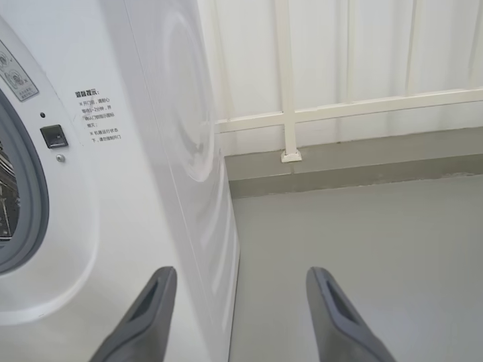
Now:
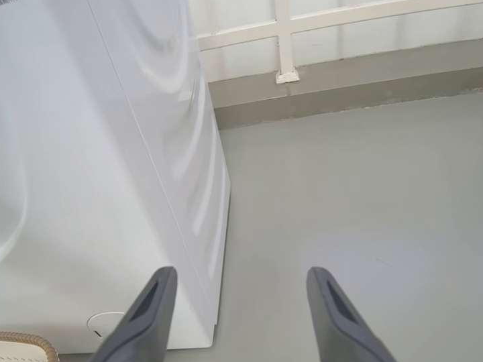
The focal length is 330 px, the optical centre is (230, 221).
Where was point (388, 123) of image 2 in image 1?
[380, 200]
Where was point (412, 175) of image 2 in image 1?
[400, 248]
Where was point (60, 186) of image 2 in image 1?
[120, 253]
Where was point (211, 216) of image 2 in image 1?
[225, 277]
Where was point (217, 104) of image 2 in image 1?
[231, 177]
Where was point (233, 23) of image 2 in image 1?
[247, 112]
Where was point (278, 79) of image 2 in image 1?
[283, 158]
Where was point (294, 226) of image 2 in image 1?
[296, 289]
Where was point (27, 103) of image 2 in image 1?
[111, 196]
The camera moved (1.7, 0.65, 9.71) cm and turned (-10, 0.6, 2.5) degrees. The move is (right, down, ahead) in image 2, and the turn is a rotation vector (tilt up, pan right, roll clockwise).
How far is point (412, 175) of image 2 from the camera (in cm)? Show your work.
Match in image 1: (400, 248)
Lens distortion: small
Corrected for the turn = (400, 248) rotated by (10, -0.6, -2.5) degrees = (396, 183)
Parallax in x = 396 - 412 = -16 px
Pixels from centre = 396 - 230 = 166 px
Depth = (focal length · move right - pixels from centre · move ahead) / parallax = (330 · 1.7 - 166 · 9.71) / (-16) = (561 - 1611.86) / (-16) = -1050.86 / (-16) = 65.7 cm
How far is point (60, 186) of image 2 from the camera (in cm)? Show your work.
Match in image 1: (120, 253)
Lens distortion: small
Corrected for the turn = (120, 253) rotated by (10, -0.6, -2.5) degrees = (117, 200)
Parallax in x = 117 - 60 = 57 px
Pixels from centre = 117 - 230 = -113 px
Depth = (focal length · move right - pixels from centre · move ahead) / parallax = (330 · 1.7 - (-113) · 9.71) / 57 = (561 - (-1097.23)) / 57 = 1658.23 / 57 = 29.1 cm
